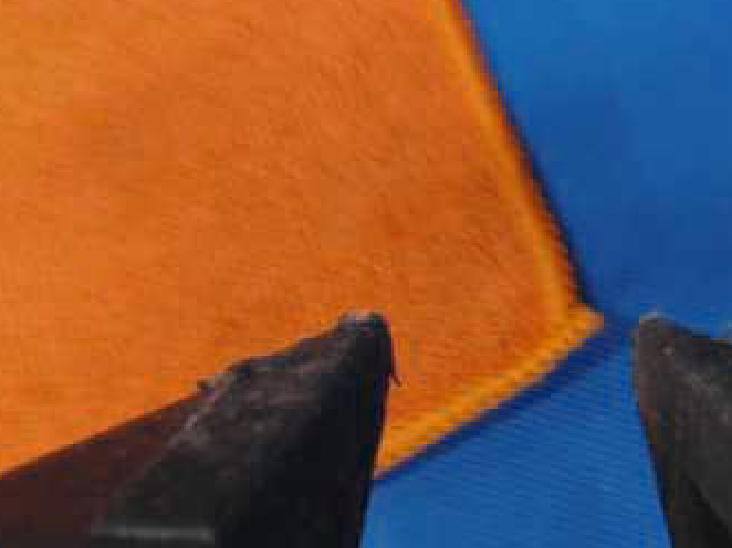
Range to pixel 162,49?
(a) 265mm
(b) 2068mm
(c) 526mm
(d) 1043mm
(a) 265mm

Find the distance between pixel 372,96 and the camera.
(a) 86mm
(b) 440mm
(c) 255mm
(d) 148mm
(c) 255mm

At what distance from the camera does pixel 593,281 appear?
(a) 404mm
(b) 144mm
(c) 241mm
(c) 241mm

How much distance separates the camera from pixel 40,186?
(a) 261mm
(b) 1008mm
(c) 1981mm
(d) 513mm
(a) 261mm

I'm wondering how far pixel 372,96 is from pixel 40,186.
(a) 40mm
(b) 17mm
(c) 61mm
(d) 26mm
(c) 61mm

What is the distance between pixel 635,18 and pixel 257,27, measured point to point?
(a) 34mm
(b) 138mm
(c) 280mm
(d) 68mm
(d) 68mm

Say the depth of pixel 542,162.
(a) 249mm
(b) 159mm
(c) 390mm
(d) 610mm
(a) 249mm

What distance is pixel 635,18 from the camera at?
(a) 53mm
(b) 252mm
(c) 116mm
(b) 252mm

